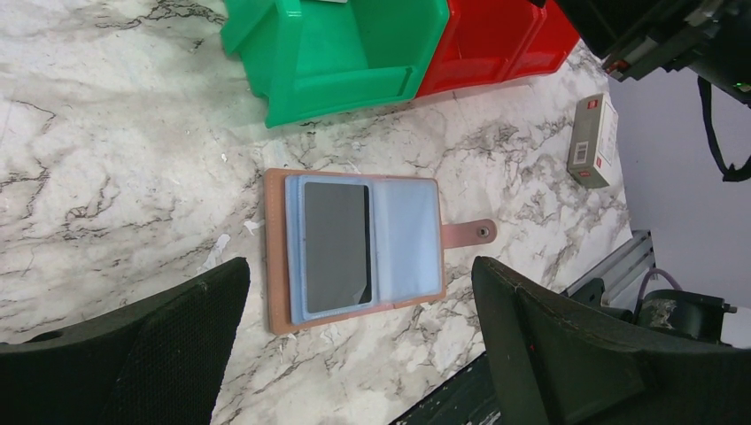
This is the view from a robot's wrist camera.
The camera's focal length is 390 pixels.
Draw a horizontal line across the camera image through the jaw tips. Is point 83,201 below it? Nope
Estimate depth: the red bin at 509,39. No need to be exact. About 335 millimeters
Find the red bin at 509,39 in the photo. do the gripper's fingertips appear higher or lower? Lower
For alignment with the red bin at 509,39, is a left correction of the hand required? Nope
